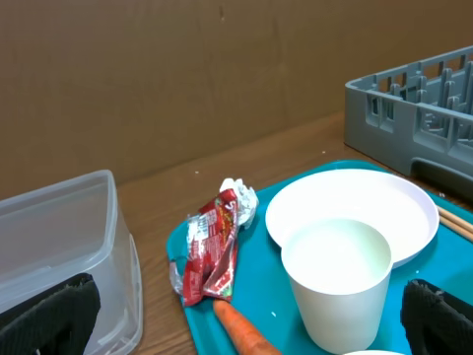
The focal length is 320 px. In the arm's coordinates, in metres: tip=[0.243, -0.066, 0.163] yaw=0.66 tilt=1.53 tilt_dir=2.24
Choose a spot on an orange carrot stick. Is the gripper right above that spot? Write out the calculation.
Orange carrot stick: pixel (251, 335)
Spot straight below the gripper: below the image
Error right in the image ≈ -0.026 m
Error up in the image ≈ 0.096 m
Image right, in the arm's axes = (cos(yaw), sin(yaw)) = (cos(0.66), sin(0.66)) = (0.790, 0.613)
Image up, in the arm's axes = (-sin(yaw), cos(yaw)) = (-0.613, 0.790)
Move = error right · image right + error up · image up = -0.026 · (0.790, 0.613) + 0.096 · (-0.613, 0.790) = (-0.079, 0.060) m
Target = tip + move = (0.243, -0.066) + (-0.079, 0.060) = (0.164, -0.006) m
Length of the move = √((-0.079)² + 0.060²) = 0.099 m
Lined up (within 0.02 m)? 0.099 ≥ 0.02, so no
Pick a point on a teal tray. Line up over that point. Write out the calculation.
Teal tray: pixel (450, 262)
Spot straight below the gripper: below the image
Error right in the image ≈ 0.165 m
Error up in the image ≈ 0.162 m
Image right, in the arm's axes = (cos(yaw), sin(yaw)) = (cos(0.66), sin(0.66)) = (0.790, 0.613)
Image up, in the arm's axes = (-sin(yaw), cos(yaw)) = (-0.613, 0.790)
Move = error right · image right + error up · image up = 0.165 · (0.790, 0.613) + 0.162 · (-0.613, 0.790) = (0.031, 0.229) m
Target = tip + move = (0.243, -0.066) + (0.031, 0.229) = (0.274, 0.163) m
Length of the move = √(0.031² + 0.229²) = 0.231 m
Already lined up (within 0.02 m)? 0.231 ≥ 0.02, so no
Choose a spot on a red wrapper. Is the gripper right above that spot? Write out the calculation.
Red wrapper: pixel (212, 236)
Spot straight below the gripper: below the image
Error right in the image ≈ -0.070 m
Error up in the image ≈ 0.226 m
Image right, in the arm's axes = (cos(yaw), sin(yaw)) = (cos(0.66), sin(0.66)) = (0.790, 0.613)
Image up, in the arm's axes = (-sin(yaw), cos(yaw)) = (-0.613, 0.790)
Move = error right · image right + error up · image up = -0.070 · (0.790, 0.613) + 0.226 · (-0.613, 0.790) = (-0.194, 0.136) m
Target = tip + move = (0.243, -0.066) + (-0.194, 0.136) = (0.049, 0.070) m
Length of the move = √((-0.194)² + 0.136²) = 0.237 m
Lined up (within 0.02 m)? 0.237 ≥ 0.02, so no
